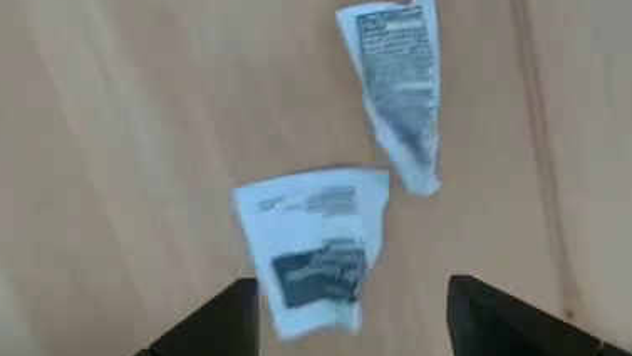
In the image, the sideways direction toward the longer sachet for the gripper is right.
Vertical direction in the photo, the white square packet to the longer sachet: up.
